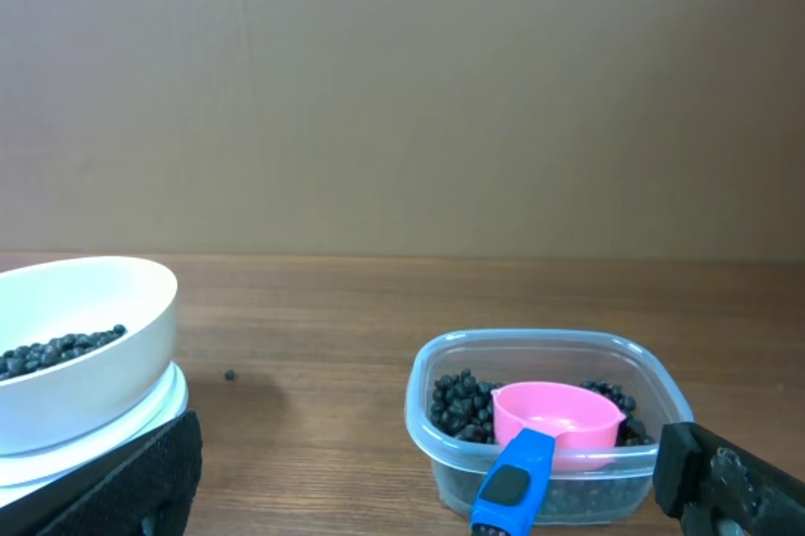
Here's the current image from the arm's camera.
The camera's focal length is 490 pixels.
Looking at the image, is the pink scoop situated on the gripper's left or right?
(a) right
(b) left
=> a
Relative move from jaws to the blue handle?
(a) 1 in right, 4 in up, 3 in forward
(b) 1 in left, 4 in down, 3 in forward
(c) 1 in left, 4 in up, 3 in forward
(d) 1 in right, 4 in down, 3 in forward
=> d
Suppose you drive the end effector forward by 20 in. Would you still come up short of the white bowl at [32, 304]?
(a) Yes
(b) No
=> b
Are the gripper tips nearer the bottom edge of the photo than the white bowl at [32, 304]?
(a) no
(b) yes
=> b
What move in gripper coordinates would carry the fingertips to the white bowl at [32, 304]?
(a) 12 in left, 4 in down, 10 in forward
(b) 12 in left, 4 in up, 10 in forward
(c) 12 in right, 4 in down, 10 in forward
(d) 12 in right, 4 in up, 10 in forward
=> a
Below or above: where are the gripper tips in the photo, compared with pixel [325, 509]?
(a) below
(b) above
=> b
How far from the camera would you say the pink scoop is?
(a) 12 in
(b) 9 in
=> a
